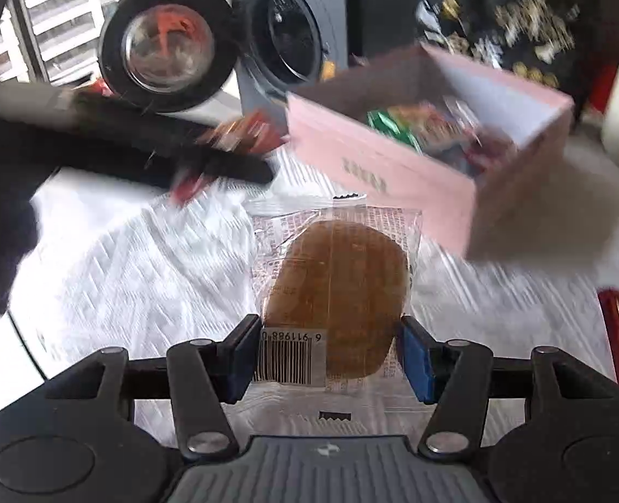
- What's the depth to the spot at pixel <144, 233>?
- Depth: 32.2 cm.
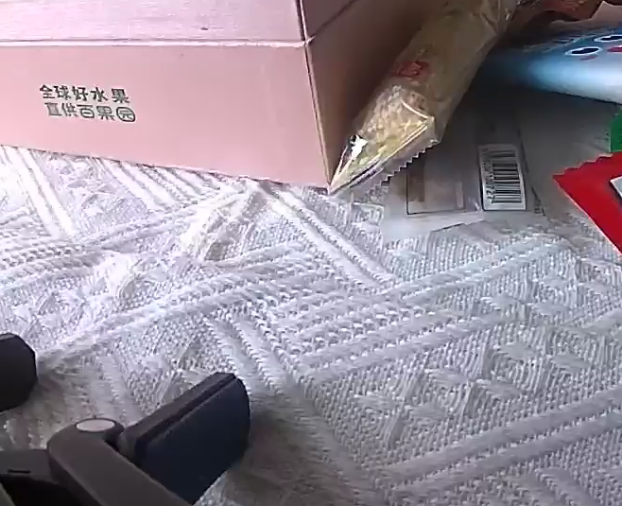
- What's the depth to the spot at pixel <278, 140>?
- Depth: 21.9 cm.
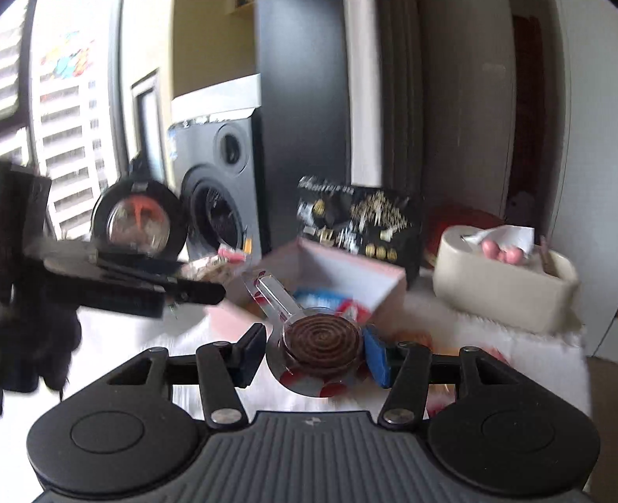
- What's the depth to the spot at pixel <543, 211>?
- Depth: 86.0 cm.
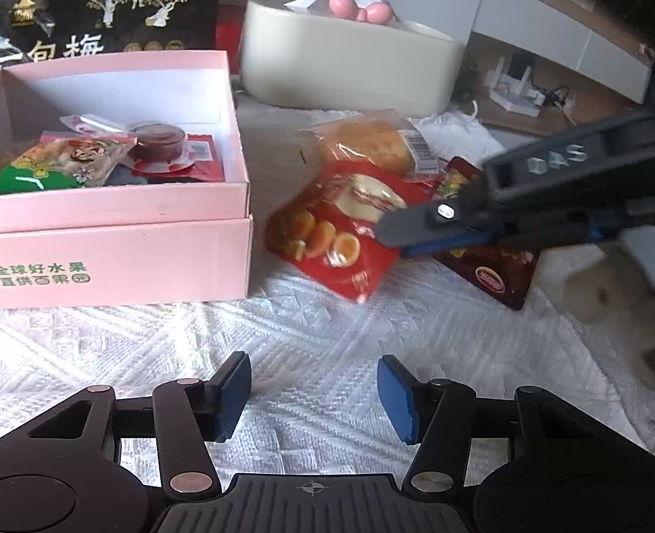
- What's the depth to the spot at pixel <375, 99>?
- Depth: 39.6 cm.
